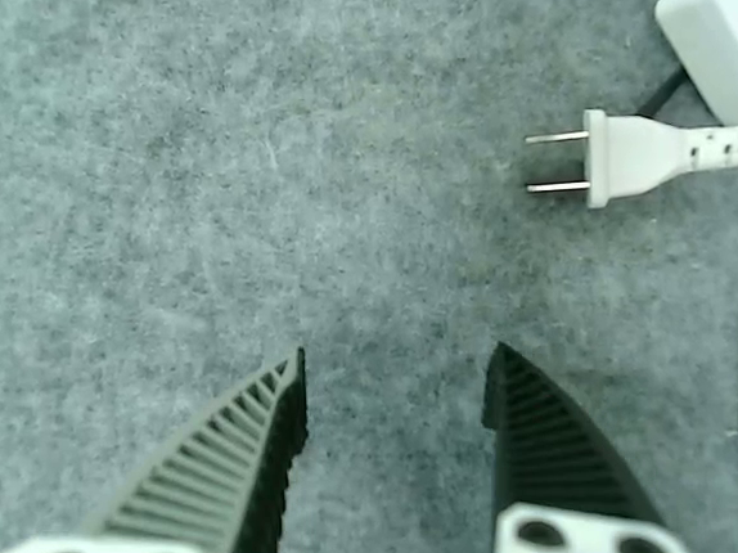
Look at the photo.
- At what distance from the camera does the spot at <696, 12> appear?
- 5.4 in.
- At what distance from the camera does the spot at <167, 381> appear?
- 5.7 in.
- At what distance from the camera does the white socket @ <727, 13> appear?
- 5.2 in.
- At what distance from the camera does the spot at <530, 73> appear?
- 6.3 in.
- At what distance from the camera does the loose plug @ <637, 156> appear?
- 5.5 in.
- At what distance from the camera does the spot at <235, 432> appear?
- 3.8 in.
